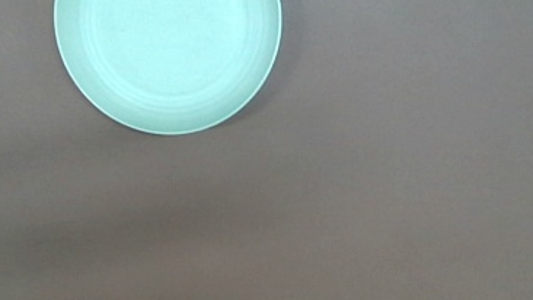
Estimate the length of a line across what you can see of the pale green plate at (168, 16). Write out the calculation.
True span: about 22.4 cm
Opposite edges: (54, 17), (280, 17)
Span in pixels = 280 - 54 = 226 px
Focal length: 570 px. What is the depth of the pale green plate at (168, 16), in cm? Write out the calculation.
Distance = focal length * true span / span in pixels = 570 * 22.4 / 226 = 56.5 cm
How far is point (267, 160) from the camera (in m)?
0.607
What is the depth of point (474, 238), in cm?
62.0
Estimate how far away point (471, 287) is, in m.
0.634
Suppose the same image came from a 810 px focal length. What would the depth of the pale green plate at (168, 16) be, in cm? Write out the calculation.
Distance = focal length * true span / span in pixels = 810 * 22.4 / 226 = 80.3 cm
